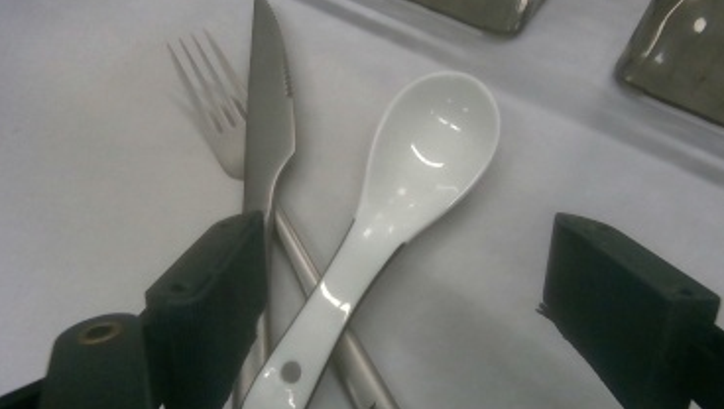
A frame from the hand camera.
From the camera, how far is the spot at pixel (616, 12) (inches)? 7.4 in
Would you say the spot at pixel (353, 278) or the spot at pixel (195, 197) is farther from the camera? the spot at pixel (195, 197)
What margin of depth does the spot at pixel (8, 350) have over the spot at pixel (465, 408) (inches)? 0.9 in
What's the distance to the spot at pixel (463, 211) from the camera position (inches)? 6.0 in
